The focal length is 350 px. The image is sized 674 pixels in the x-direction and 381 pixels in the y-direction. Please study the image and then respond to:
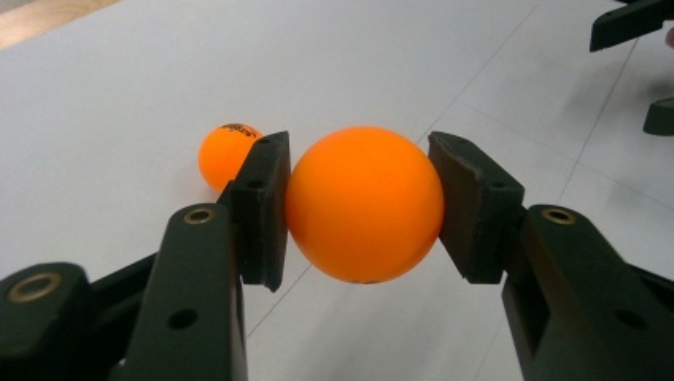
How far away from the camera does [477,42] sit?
306mm

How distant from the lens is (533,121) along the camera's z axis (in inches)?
9.89

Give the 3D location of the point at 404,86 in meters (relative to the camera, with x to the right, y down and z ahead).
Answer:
(0.052, -0.080, 0.266)

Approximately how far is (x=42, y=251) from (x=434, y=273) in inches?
8.05

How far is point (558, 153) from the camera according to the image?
0.235m

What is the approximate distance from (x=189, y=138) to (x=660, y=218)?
0.297 m

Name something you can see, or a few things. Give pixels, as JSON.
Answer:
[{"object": "orange ball", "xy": [363, 205]}]

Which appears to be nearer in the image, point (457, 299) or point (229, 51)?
point (457, 299)

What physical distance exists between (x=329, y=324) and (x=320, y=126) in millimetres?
131

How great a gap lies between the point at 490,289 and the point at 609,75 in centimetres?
23.9

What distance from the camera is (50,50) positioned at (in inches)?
10.69

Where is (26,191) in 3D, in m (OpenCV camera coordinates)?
(-0.179, 0.000, 0.197)

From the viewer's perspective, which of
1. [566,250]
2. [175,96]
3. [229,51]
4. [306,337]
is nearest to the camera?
[566,250]

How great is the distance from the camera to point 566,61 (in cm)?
29.7

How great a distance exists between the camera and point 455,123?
246mm

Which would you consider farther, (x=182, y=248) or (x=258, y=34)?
(x=258, y=34)

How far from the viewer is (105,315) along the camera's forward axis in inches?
2.60

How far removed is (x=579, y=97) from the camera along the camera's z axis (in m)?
0.270
